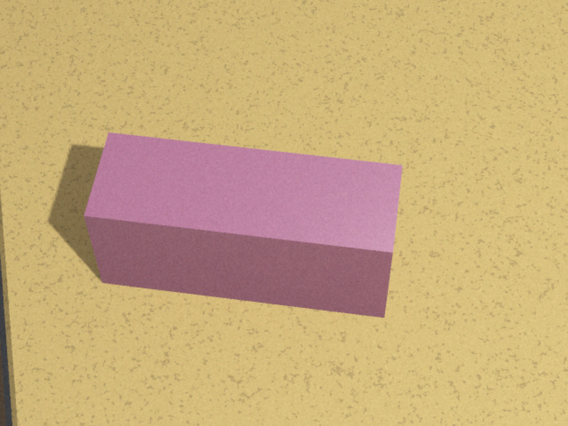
<question>Tell me how wide the block is. No need to be exact.</question>
<answer>The block: about 52 millimeters.</answer>
<question>For this image, determine the depth of the block. No need to be exact.</question>
<answer>Close to 356 millimeters.</answer>
<question>Actual length of the block, please. No need to be exact.</question>
<answer>I'd say 96 millimeters.</answer>
